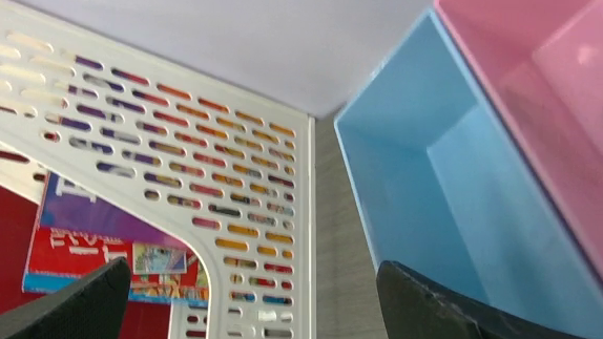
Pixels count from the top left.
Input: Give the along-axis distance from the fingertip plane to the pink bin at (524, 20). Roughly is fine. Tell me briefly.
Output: Approx. 116 mm.
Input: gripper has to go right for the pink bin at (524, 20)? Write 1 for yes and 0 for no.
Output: 1
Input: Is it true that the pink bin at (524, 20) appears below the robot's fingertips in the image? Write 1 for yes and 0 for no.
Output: 0.
